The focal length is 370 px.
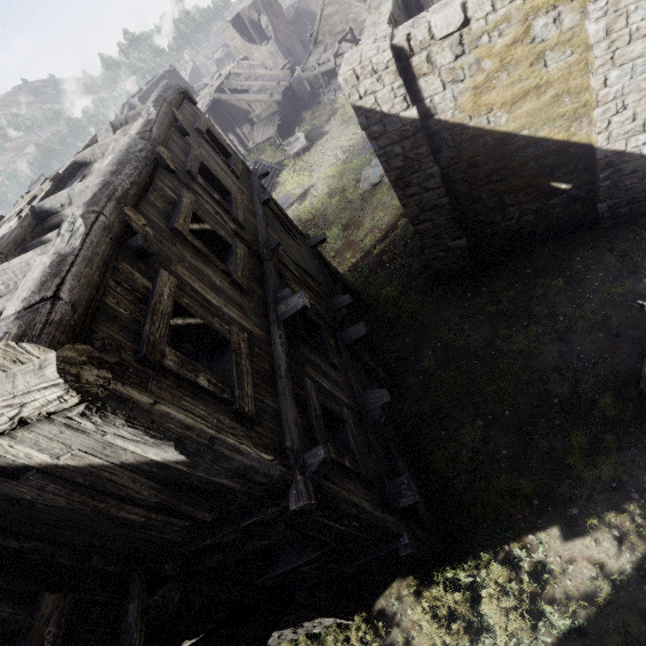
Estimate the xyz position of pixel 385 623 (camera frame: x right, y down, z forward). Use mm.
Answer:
(1229, 5839, 7228)

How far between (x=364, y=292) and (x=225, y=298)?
10.9 metres

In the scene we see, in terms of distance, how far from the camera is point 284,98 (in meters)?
32.2

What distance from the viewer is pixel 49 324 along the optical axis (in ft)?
8.50

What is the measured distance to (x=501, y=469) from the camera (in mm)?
7895

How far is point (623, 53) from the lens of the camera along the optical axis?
6850 mm

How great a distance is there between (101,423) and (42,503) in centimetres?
142

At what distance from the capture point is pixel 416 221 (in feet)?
36.2

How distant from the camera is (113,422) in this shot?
281 centimetres

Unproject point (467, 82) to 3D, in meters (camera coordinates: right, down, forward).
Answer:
(3.23, -5.37, 8.04)

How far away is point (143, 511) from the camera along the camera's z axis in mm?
3665

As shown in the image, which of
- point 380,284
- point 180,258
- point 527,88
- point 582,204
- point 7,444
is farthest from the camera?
point 380,284

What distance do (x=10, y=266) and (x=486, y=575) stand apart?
875 cm

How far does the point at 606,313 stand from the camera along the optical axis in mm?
8689

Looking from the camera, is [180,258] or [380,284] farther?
[380,284]

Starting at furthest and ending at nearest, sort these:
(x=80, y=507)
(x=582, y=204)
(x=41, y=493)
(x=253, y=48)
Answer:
(x=253, y=48) → (x=582, y=204) → (x=80, y=507) → (x=41, y=493)

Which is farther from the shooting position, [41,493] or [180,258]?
[180,258]

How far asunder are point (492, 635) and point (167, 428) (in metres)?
6.73

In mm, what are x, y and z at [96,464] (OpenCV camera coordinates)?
(-1908, 1193, 3130)

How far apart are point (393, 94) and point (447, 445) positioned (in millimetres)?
8311

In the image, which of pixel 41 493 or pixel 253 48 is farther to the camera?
pixel 253 48

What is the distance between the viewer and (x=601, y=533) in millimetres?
6165

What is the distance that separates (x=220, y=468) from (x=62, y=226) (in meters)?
2.79
